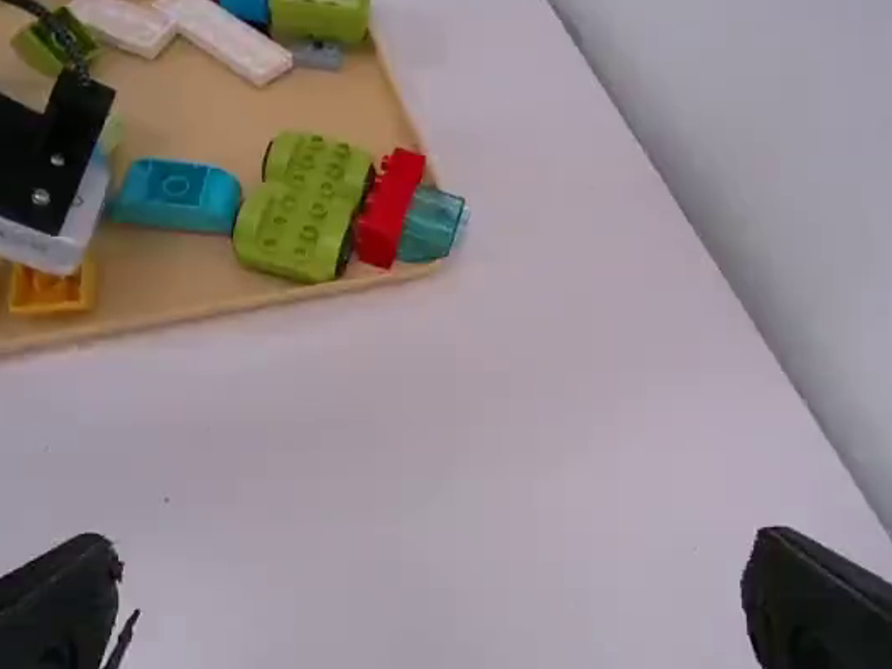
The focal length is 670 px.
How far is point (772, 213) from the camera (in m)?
0.415
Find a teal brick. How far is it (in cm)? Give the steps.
Location: (433, 223)
Edge pixels: (420, 262), (445, 192)
Apparent size = sqrt((445 - 420)^2 + (262 - 192)^2) = 74 px
Physical size: about 4.2 cm
Distance from the camera = focal length * physical size / apparent size = 670 * 4.2 / 74 = 38.0 cm
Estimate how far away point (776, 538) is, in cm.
8.8
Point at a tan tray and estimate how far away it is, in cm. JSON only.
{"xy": [195, 115], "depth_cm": 41.0}
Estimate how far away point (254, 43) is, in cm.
43.6
